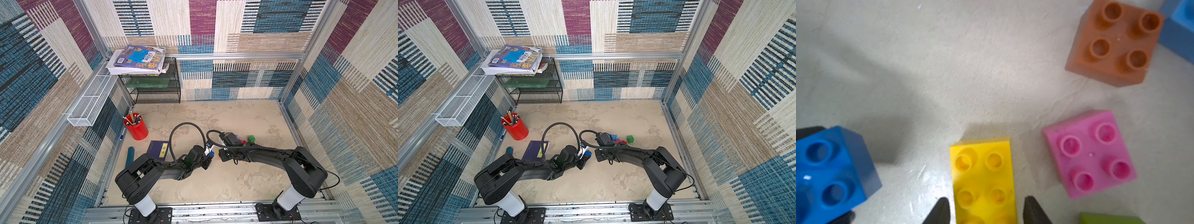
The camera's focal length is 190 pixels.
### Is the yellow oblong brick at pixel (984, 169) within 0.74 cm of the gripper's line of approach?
No

